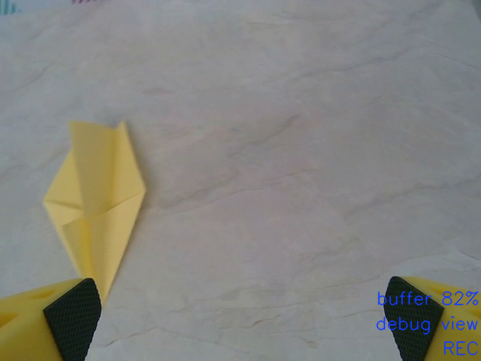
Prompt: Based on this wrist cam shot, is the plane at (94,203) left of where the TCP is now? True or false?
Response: True.

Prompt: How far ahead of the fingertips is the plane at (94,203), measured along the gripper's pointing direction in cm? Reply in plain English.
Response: Estimated 20 cm.

